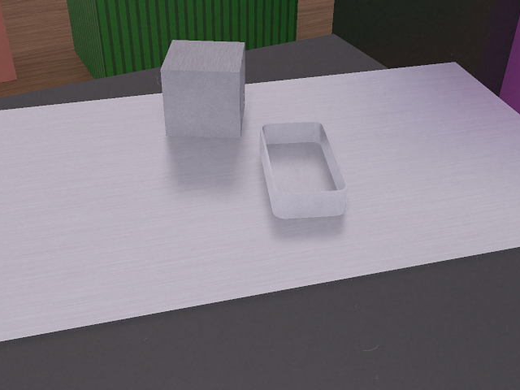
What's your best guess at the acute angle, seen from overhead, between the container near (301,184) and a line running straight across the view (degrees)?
83
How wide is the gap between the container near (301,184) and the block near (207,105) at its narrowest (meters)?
0.02
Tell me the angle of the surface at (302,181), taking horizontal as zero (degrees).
0
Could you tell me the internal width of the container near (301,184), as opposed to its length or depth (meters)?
0.05
